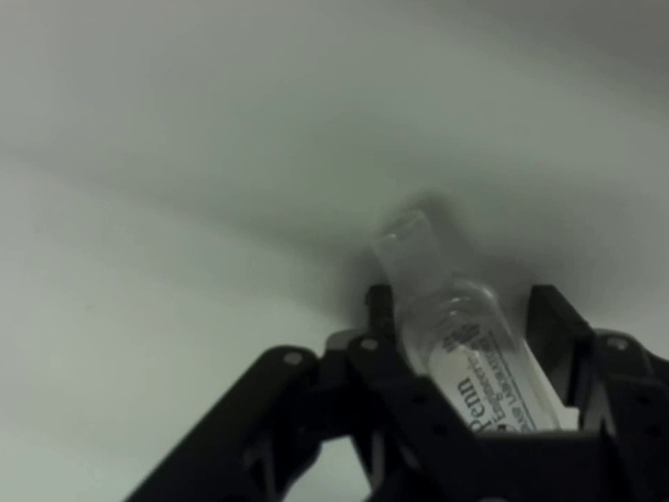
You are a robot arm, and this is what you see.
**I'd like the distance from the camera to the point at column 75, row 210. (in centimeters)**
17.7 centimeters

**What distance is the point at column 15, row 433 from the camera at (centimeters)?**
18.9 centimeters

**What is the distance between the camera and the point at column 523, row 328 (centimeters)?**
16.9 centimeters

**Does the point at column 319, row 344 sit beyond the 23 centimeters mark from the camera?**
no

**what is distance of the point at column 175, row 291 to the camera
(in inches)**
7.0 inches

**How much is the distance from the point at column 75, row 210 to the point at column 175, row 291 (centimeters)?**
4.3 centimeters

